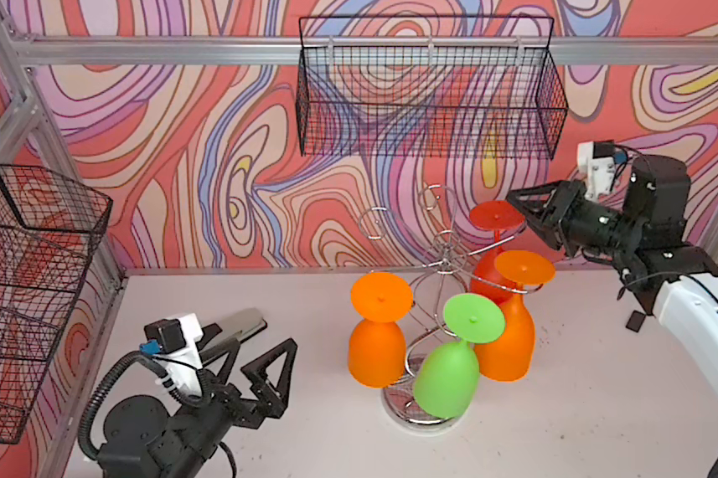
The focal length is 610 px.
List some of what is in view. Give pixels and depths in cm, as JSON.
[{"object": "chrome wire glass rack", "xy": [428, 216], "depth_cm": 119.9}]
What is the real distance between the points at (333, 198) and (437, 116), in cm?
24.6
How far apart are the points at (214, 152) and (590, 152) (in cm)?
63.9
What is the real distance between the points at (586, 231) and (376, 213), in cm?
51.4
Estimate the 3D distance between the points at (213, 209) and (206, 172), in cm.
8.5
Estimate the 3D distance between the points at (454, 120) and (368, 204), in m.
0.230
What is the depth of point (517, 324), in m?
0.822
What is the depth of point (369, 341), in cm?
82.8
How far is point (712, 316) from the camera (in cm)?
60.3
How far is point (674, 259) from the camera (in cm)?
66.8
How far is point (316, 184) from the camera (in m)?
1.132
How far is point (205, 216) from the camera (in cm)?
117.8
